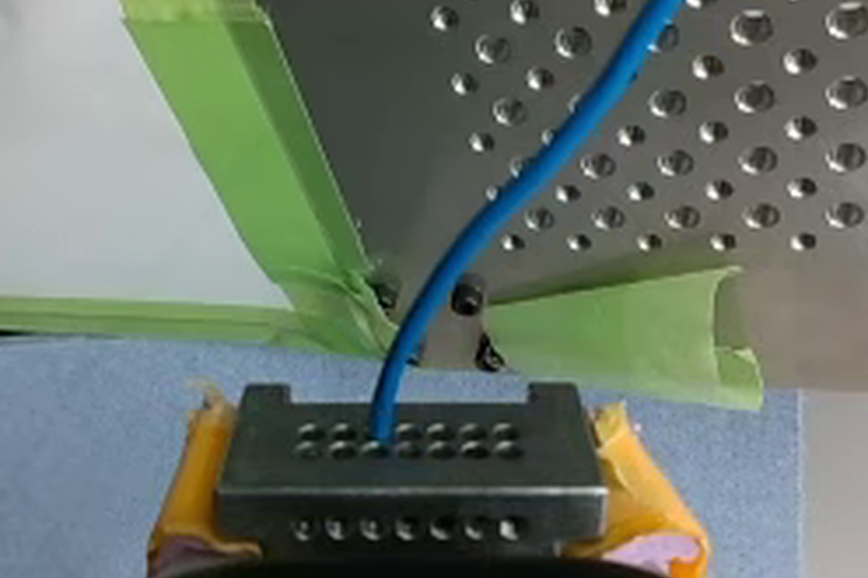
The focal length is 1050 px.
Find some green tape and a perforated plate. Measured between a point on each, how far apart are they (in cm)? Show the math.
Green tape: at (624, 338), depth ≈ 33.2 cm
Perforated plate: at (862, 141), depth ≈ 25.9 cm
Gap in the image plane ≈ 6.6 cm
Depth gap = 33.2 − 25.9 = 7.3 cm
Distance = √(gap in the image plane² + depth gap²) = √(6.6² + 7.3²) = 9.8 cm
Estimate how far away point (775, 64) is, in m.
0.25
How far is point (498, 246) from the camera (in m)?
0.33
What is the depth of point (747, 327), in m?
0.33
